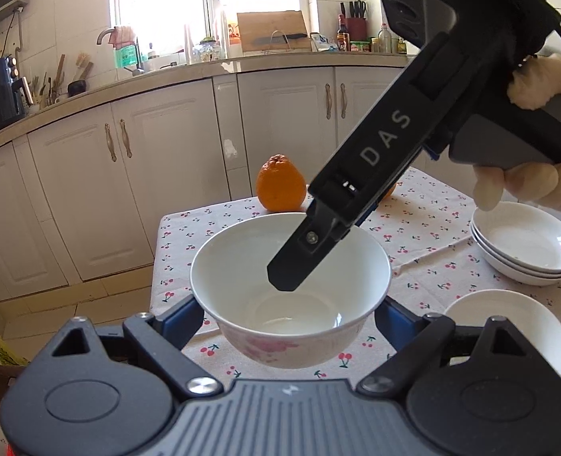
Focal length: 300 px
**Question:** Roughly how far is the empty stacked dishes at pixel 529,247 from the point at 96,83 in the actual scene? Spell it out.
**Answer:** one thousand seven hundred two millimetres

**Question:** Estimate the camera's range to the cherry-print tablecloth at pixel 421,239. Spell it out.
**Answer:** three hundred ninety-four millimetres

**Question:** What is the true 3D distance from the point at 363,355 to the cherry-print tablecloth at pixel 421,239? Spell it out.
**Answer:** two hundred twenty-one millimetres

**Question:** When you look at this picture and think about how far things are from the camera, which would you say is nearer, the empty stacked dishes at pixel 529,247 or the point at 130,209?
**Answer:** the empty stacked dishes at pixel 529,247

**Question:** what is distance of the point at 472,62 to the camera
Spell it out.
**Answer:** seventy-seven millimetres

